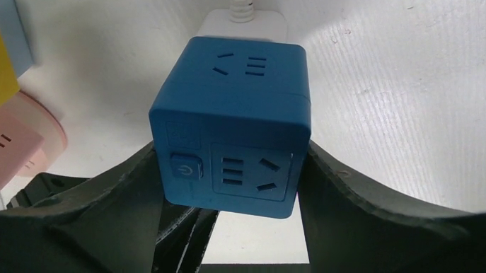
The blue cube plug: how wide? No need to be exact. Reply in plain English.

It measures about 58 millimetres.

